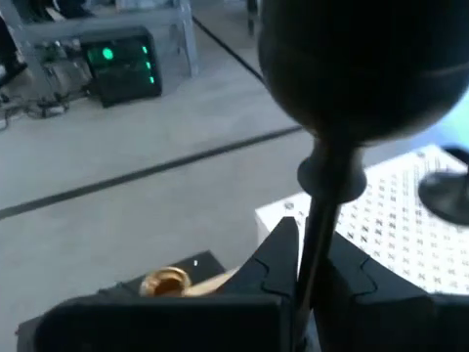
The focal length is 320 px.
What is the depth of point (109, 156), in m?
1.96
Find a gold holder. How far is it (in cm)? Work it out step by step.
Location: (167, 282)
Endpoints: (141, 282), (189, 280)
Apparent size = √((189 - 141)² + (282 - 280)²) = 48 px
Physical size ≈ 3.5 cm
Depth = focal length · physical size / apparent size = 320 · 3.5 / 48 = 23.3 cm
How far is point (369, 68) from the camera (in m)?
0.05
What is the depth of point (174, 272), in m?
0.24
